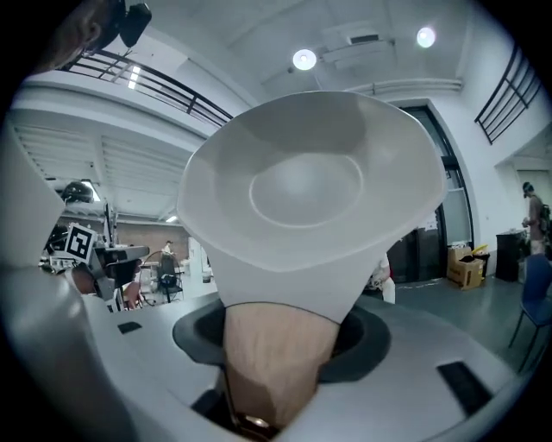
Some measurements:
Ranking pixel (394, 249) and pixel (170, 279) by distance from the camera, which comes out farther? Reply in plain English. In terms of distance to the camera, between pixel (394, 249) and pixel (170, 279) the larger belongs to pixel (394, 249).
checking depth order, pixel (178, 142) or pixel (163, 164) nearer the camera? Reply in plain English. In this photo, of pixel (178, 142) and pixel (163, 164), the one closer to the camera is pixel (178, 142).
